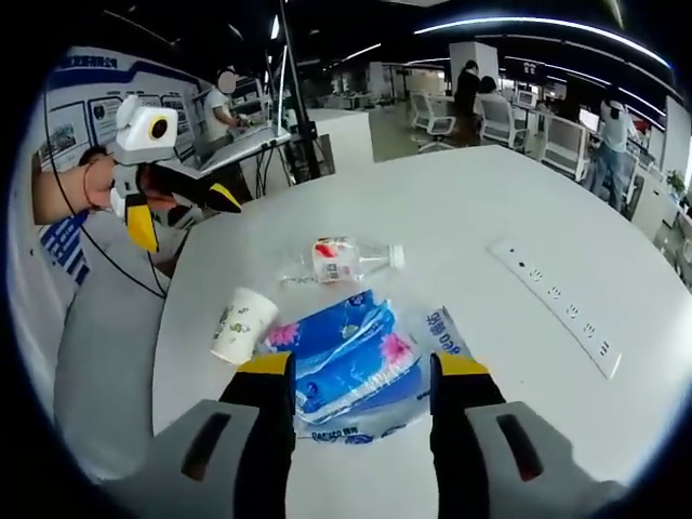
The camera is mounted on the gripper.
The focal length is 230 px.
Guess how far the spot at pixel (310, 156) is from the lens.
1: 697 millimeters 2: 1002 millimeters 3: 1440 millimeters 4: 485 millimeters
1: 697 millimeters
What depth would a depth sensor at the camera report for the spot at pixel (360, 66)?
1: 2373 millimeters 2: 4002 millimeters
2: 4002 millimeters
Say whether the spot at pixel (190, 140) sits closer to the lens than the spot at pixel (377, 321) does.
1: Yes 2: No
2: No
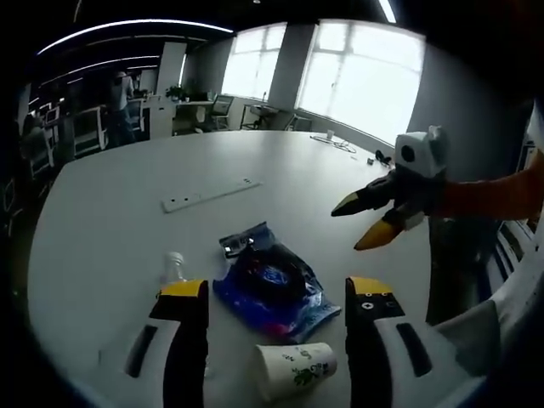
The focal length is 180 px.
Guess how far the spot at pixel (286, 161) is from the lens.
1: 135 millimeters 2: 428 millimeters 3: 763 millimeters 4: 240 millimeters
3: 763 millimeters
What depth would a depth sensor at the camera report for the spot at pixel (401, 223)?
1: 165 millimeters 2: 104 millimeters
1: 165 millimeters
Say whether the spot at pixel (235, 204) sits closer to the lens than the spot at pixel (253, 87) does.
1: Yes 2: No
1: Yes
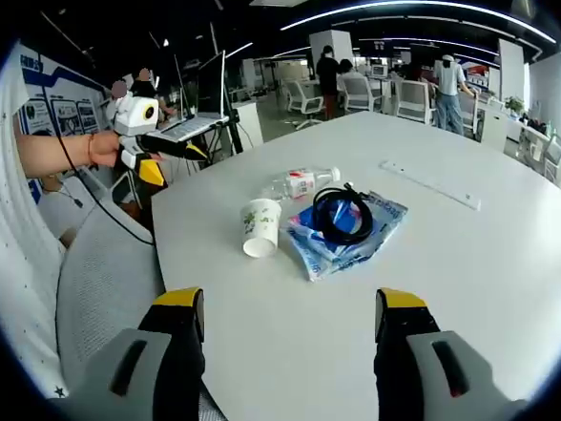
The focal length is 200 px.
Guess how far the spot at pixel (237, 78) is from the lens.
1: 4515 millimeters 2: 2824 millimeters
1: 4515 millimeters
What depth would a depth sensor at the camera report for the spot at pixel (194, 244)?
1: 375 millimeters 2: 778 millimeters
1: 375 millimeters
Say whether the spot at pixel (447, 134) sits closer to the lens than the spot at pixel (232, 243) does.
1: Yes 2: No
2: No
